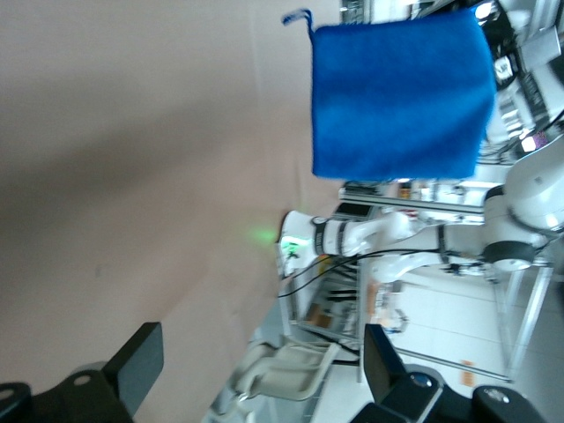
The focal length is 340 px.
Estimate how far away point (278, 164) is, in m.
1.064
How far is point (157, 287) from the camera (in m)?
0.641
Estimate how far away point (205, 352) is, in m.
0.806
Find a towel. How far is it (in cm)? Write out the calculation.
Position in the image: (401, 93)
Endpoints: (311, 95), (495, 95)
Apparent size = 495 - 311 = 184 px
Real size ≈ 16.0 cm
Distance = focal length * real size / apparent size = 340 * 16.0 / 184 = 29.6 cm
